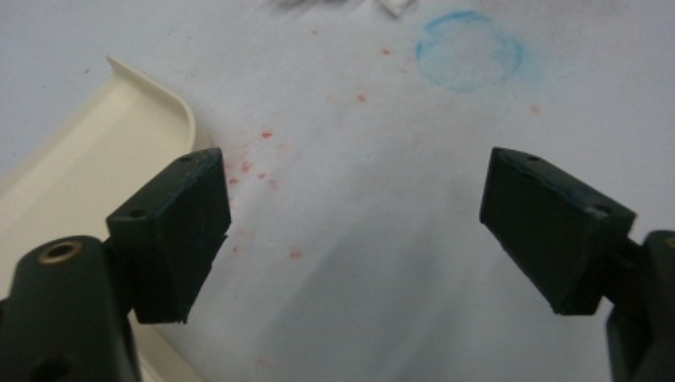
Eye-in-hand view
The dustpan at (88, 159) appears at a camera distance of 17 cm.
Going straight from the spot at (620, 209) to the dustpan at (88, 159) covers 21 cm.
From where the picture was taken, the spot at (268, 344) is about 12 cm away.
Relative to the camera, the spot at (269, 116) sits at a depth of 16 cm.
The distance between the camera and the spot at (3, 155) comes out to 19 cm.
